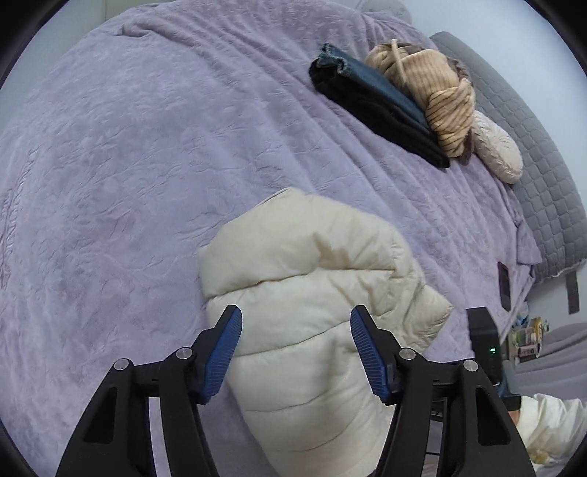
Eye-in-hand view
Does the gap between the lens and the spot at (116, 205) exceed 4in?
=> Yes.
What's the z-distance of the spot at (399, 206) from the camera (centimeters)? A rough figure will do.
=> 37cm.
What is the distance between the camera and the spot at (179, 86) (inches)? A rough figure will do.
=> 12in.
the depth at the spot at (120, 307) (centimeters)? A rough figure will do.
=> 17cm.
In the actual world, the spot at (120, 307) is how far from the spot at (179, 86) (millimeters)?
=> 400mm.
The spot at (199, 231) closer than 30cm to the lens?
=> Yes.
